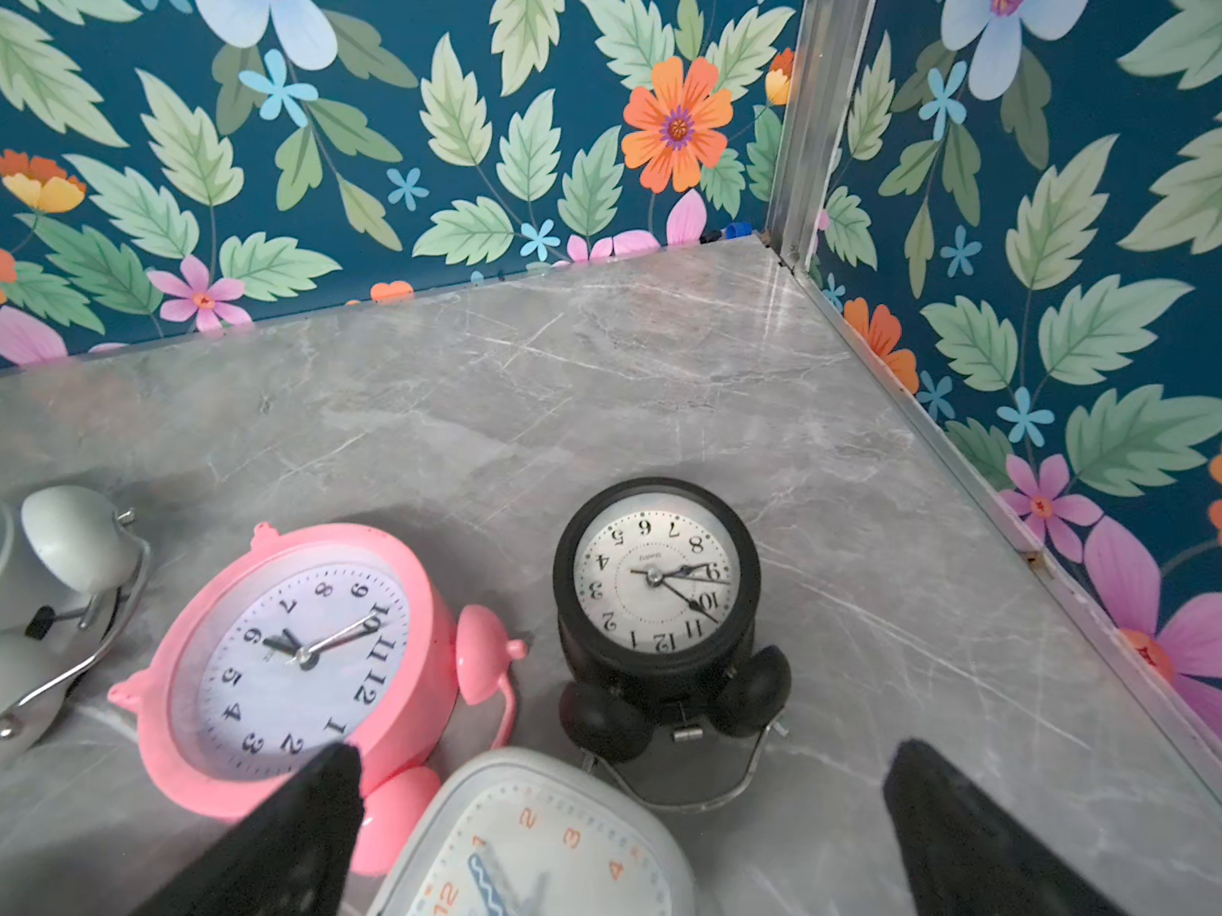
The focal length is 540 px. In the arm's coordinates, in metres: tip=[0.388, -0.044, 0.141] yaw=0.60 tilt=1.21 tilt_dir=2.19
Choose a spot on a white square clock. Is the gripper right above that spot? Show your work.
White square clock: pixel (523, 862)
Going straight down, the gripper lands at: (624, 855)
Gap right in the picture: about -0.029 m
Gap up in the picture: about -0.002 m
Picture right, in the arm's axes = (cos(yaw), sin(yaw)) = (cos(0.60), sin(0.60)) = (0.825, 0.565)
Picture up, in the arm's axes = (-sin(yaw), cos(yaw)) = (-0.565, 0.825)
Move = gap right * picture right + gap up * picture up = -0.029 * (0.825, 0.565) + (-0.002) * (-0.565, 0.825) = (-0.023, -0.018) m
New position = tip + move = (0.388, -0.044) + (-0.023, -0.018) = (0.365, -0.062) m
Distance to move = sqrt((-0.023)^2 + (-0.018)^2) = 0.029 m
Lined up (within 0.02 m)? 0.029 >= 0.02, so no
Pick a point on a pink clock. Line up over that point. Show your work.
Pink clock: pixel (310, 656)
Going straight down, the gripper lands at: (624, 855)
Gap right in the picture: about -0.123 m
Gap up in the picture: about 0.062 m
Picture right, in the arm's axes = (cos(yaw), sin(yaw)) = (cos(0.60), sin(0.60)) = (0.825, 0.565)
Picture up, in the arm's axes = (-sin(yaw), cos(yaw)) = (-0.565, 0.825)
Move = gap right * picture right + gap up * picture up = -0.123 * (0.825, 0.565) + 0.062 * (-0.565, 0.825) = (-0.137, -0.018) m
New position = tip + move = (0.388, -0.044) + (-0.137, -0.018) = (0.251, -0.062) m
Distance to move = sqrt((-0.137)^2 + (-0.018)^2) = 0.138 m
Lined up before moving (within 0.02 m)? 0.138 >= 0.02, so no
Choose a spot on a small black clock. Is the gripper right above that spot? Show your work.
Small black clock: pixel (658, 580)
Going straight down, the gripper lands at: (624, 855)
Gap right in the picture: about 0.015 m
Gap up in the picture: about 0.087 m
Picture right, in the arm's axes = (cos(yaw), sin(yaw)) = (cos(0.60), sin(0.60)) = (0.825, 0.565)
Picture up, in the arm's axes = (-sin(yaw), cos(yaw)) = (-0.565, 0.825)
Move = gap right * picture right + gap up * picture up = 0.015 * (0.825, 0.565) + 0.087 * (-0.565, 0.825) = (-0.037, 0.080) m
New position = tip + move = (0.388, -0.044) + (-0.037, 0.080) = (0.351, 0.036) m
Distance to move = sqrt((-0.037)^2 + 0.080^2) = 0.088 m
Lined up (within 0.02 m)? 0.088 >= 0.02, so no
